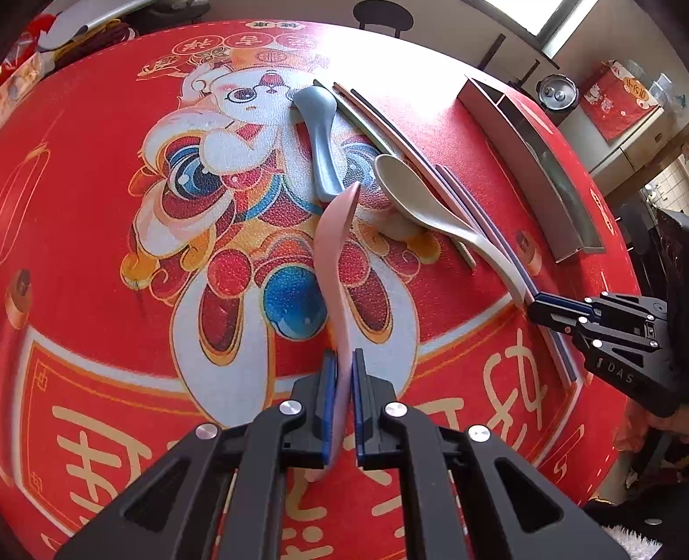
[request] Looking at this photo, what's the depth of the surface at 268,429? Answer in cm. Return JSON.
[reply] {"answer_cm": 6.3}
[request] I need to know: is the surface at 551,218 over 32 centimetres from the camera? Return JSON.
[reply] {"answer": false}
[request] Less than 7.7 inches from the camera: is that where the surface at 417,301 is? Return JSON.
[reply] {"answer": true}
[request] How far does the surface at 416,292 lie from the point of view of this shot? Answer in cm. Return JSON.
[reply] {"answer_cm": 15.8}
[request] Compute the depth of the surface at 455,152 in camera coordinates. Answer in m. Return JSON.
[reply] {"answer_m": 0.232}
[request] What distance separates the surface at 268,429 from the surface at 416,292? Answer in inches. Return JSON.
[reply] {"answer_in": 4.6}
